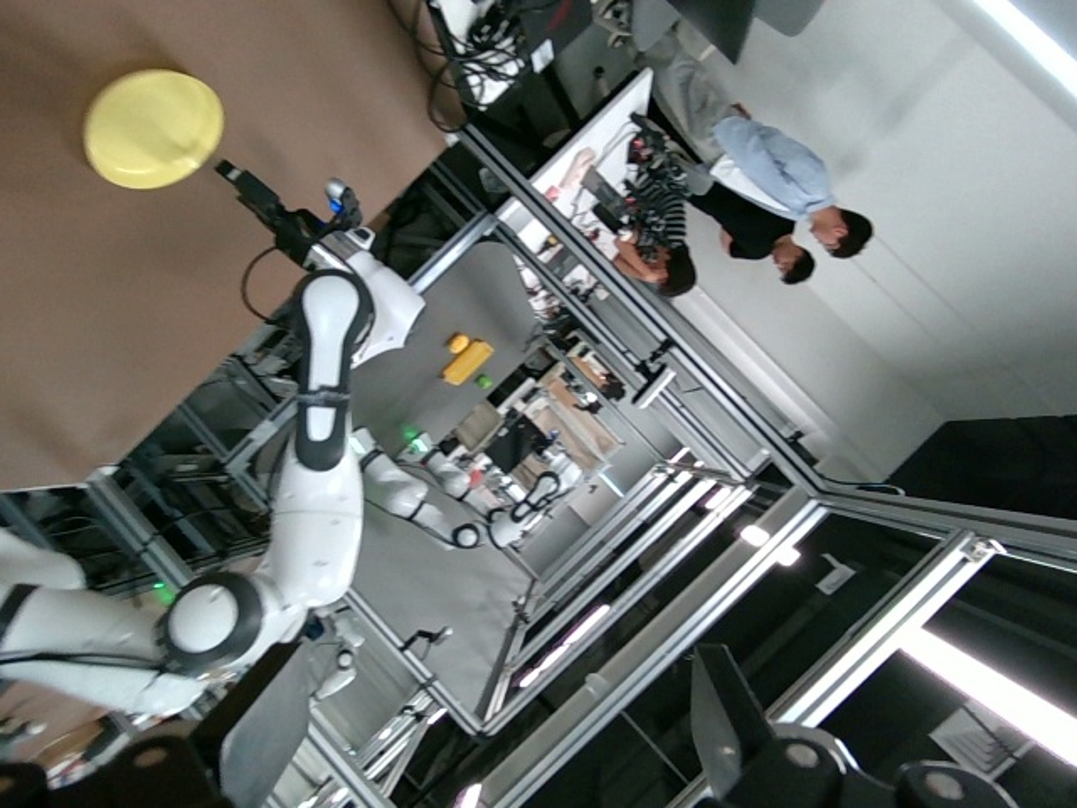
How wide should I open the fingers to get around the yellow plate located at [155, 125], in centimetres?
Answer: ~17.9cm.
